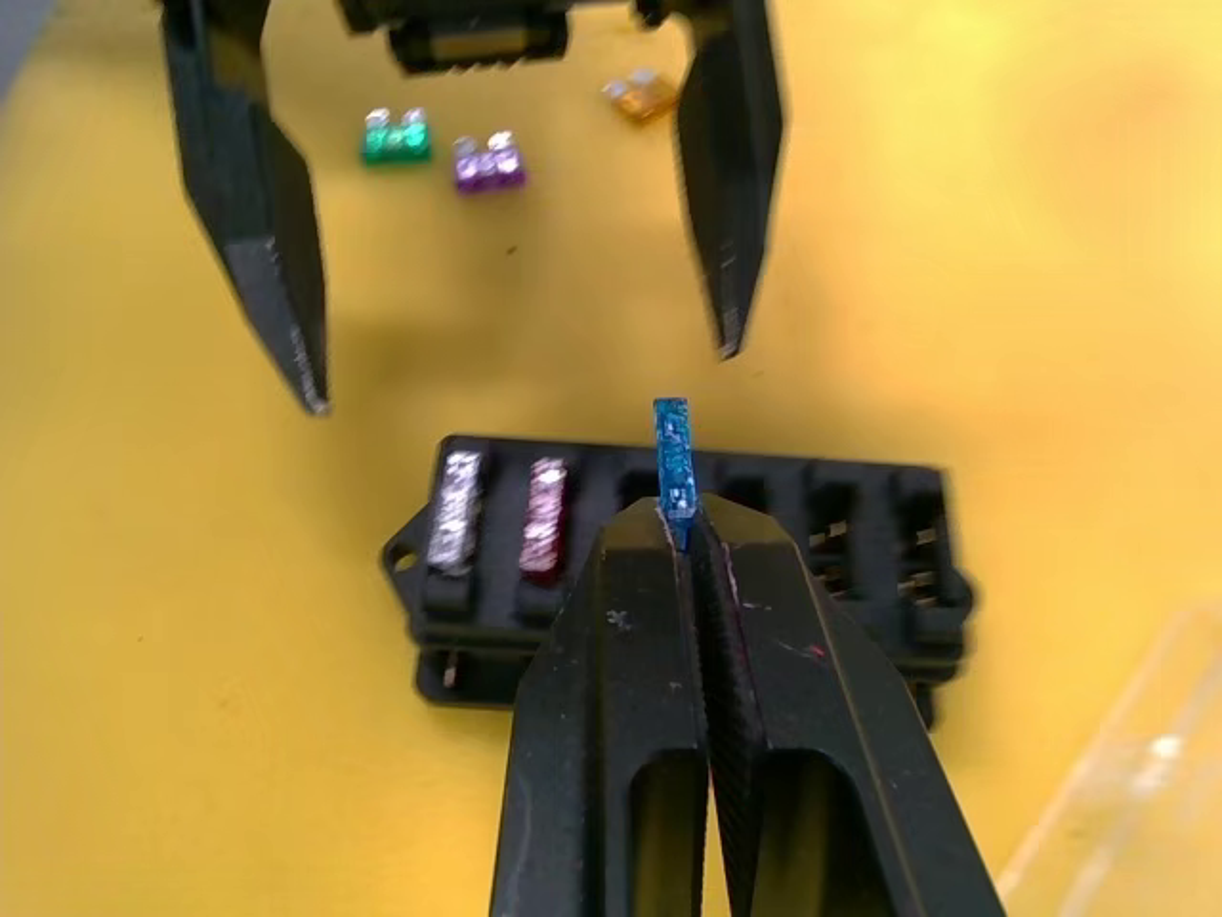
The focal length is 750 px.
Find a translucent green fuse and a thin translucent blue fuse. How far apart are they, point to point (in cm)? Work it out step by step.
Translucent green fuse: pixel (401, 142), depth ~ 20.0 cm
Thin translucent blue fuse: pixel (676, 478), depth ~ 9.9 cm
Gap in the image plane ~ 10.8 cm
Depth gap = 20.0 - 9.9 = 10.1 cm
Distance = sqrt(gap in the image plane**2 + depth gap**2) = sqrt(10.8**2 + 10.1**2) = 14.8 cm
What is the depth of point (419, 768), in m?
0.133
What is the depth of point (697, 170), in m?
0.139
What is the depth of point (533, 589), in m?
0.126
